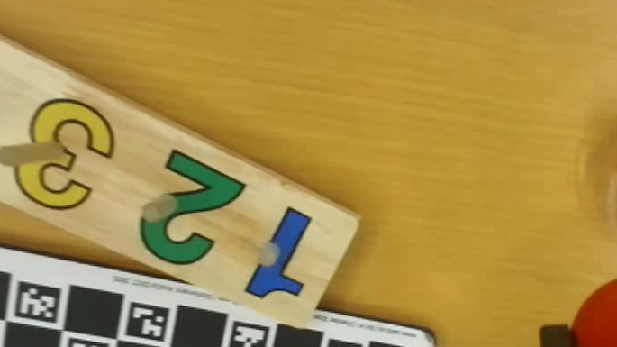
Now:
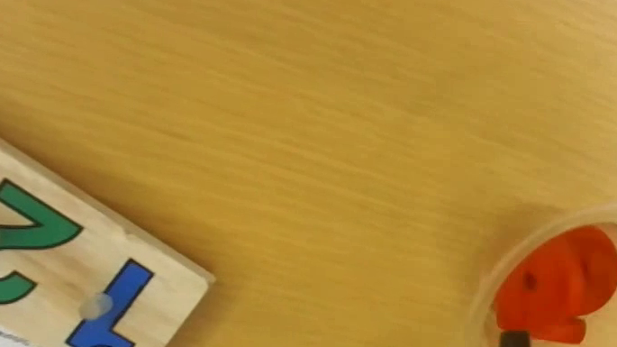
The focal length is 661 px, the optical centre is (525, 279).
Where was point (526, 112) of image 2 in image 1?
out of view
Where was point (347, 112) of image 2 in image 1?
[456, 40]
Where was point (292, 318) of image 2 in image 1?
[429, 245]
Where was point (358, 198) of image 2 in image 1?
[476, 123]
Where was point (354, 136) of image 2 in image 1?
[465, 63]
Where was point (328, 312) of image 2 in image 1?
[460, 235]
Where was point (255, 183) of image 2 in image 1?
[382, 122]
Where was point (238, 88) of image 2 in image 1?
[355, 33]
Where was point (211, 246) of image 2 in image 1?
[350, 187]
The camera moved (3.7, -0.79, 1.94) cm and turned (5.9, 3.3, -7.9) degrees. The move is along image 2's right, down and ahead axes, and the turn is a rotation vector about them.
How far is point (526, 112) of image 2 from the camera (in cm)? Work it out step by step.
In image 1: out of view, so can't triangulate
Depth by eye ~ 26.8 cm
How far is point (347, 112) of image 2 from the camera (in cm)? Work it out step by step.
In image 1: (456, 40)
Lens distortion: small
Corrected for the turn = (456, 40) rotated by (-5.9, -3.3, 7.9) degrees = (448, 104)
Parallax in x = 448 - 347 = 101 px
Pixels from centre = 448 - 525 = -77 px
Depth = (focal length * move right - pixels from centre * move ahead) / parallax = (661 * 3.7 - (-77) * 1.94) / 101 = (2445.7 - (-149.38)) / 101 = 2595.08 / 101 = 25.7 cm
